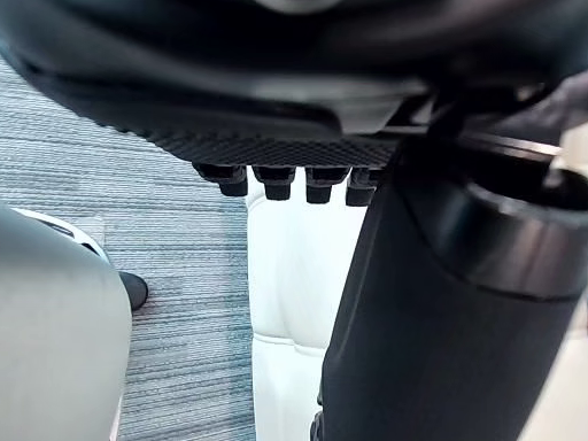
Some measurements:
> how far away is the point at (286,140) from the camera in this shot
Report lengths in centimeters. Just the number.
6.3
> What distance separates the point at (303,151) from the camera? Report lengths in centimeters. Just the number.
6.8
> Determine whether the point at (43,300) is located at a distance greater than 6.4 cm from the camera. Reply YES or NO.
YES
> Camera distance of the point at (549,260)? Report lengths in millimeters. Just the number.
41
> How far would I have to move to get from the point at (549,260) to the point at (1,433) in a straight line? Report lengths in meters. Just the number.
0.174
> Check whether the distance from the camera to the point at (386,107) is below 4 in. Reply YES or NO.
YES
